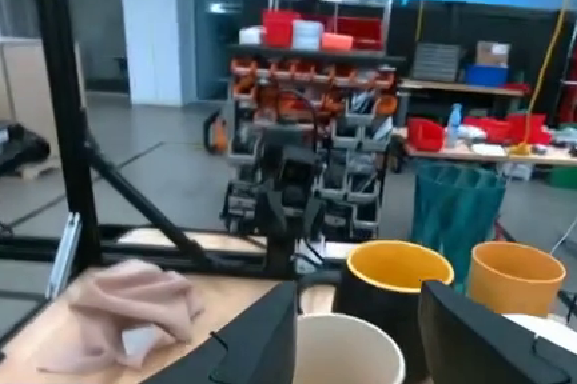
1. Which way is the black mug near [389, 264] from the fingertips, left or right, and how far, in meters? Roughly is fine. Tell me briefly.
For the black mug near [389, 264]: 0.05 metres to the right.
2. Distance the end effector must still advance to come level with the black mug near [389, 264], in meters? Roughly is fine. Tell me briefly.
Estimated 0.24 metres.
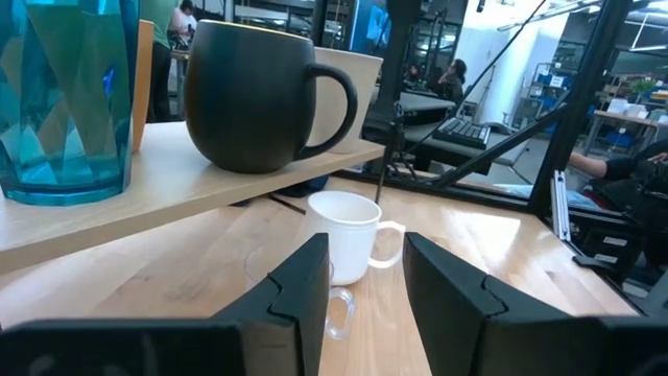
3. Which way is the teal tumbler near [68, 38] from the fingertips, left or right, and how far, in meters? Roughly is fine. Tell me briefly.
For the teal tumbler near [68, 38]: 0.14 metres to the left.
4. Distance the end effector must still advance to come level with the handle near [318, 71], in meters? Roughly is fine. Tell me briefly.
Estimated 0.17 metres.
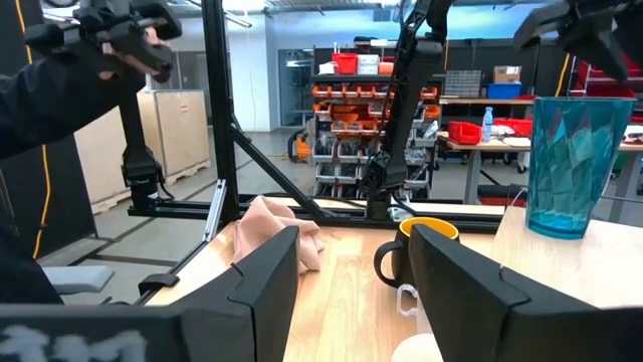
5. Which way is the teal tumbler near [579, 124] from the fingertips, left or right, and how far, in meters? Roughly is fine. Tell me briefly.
For the teal tumbler near [579, 124]: 0.26 metres to the right.
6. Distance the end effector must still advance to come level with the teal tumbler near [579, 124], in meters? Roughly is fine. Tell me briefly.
Estimated 0.24 metres.
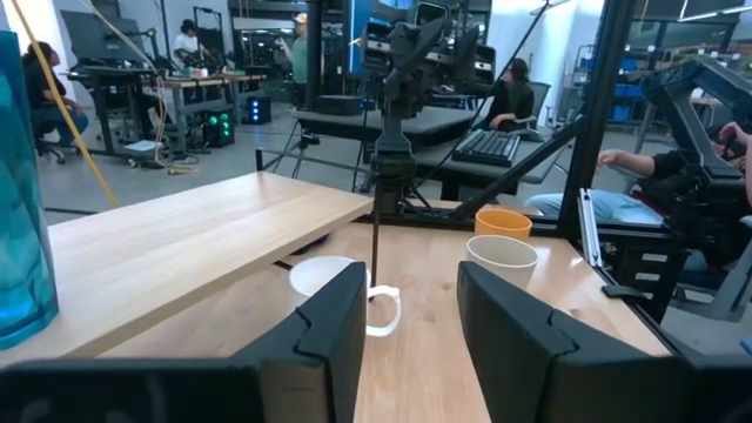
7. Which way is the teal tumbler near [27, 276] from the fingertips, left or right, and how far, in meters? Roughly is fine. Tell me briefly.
For the teal tumbler near [27, 276]: 0.20 metres to the left.
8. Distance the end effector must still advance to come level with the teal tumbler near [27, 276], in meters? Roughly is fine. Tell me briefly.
Estimated 0.09 metres.
